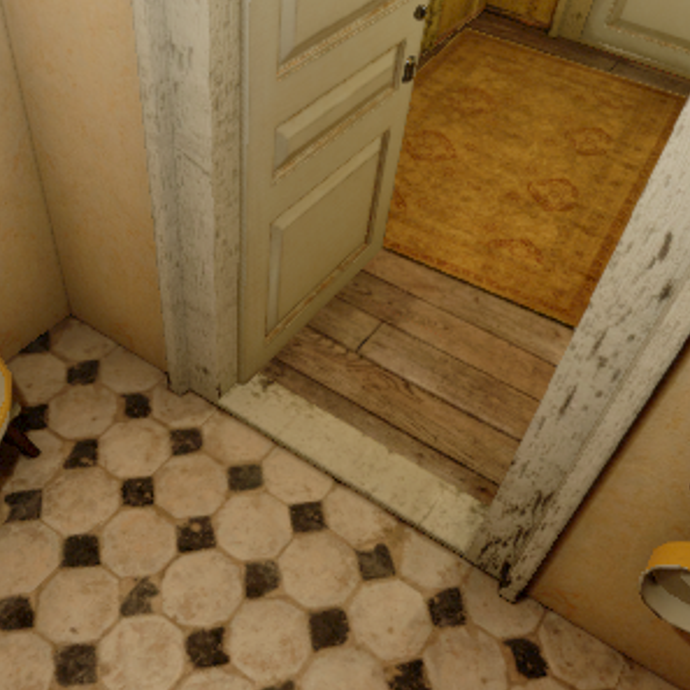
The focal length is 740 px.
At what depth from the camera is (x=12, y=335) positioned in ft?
9.66

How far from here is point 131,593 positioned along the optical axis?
2.38 m

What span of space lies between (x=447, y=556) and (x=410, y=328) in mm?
1111

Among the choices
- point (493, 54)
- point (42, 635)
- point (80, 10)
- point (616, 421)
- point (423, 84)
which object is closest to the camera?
point (616, 421)

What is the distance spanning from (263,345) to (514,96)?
9.55ft

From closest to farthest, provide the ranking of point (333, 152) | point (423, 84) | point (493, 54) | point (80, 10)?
point (80, 10)
point (333, 152)
point (423, 84)
point (493, 54)

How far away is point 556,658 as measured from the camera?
2.41m

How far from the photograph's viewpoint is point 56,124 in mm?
2437

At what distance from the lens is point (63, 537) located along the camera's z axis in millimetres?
2485

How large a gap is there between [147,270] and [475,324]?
1.53 metres

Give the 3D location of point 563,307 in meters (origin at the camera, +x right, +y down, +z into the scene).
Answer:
(1.01, -0.18, 3.56)

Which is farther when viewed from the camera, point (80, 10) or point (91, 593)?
point (91, 593)

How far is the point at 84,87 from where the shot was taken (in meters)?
2.25

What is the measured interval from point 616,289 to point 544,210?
254cm

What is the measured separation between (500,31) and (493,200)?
2.21m

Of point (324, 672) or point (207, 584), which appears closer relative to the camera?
point (324, 672)

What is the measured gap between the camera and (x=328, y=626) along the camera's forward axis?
2391mm

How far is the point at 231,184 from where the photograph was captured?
2273 mm

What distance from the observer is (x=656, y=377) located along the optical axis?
168cm

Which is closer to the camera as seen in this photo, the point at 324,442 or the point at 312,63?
the point at 312,63

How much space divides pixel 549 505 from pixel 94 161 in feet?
5.92

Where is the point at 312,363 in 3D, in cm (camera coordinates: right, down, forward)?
(-15, 8, 316)

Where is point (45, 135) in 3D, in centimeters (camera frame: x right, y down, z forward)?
(-104, -72, 251)
